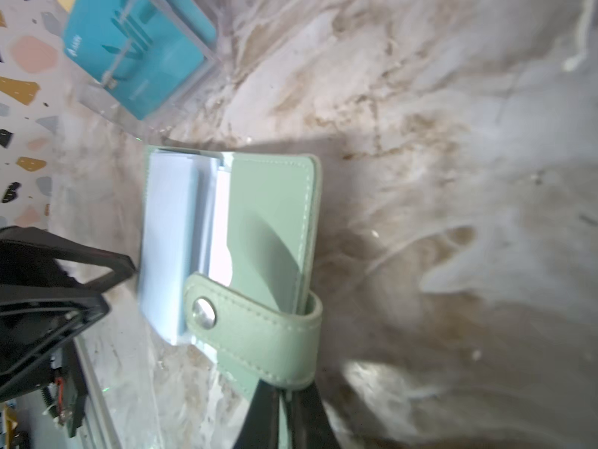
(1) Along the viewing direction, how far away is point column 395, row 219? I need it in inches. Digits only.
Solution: 3.2
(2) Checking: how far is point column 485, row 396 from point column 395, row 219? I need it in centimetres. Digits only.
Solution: 4.9
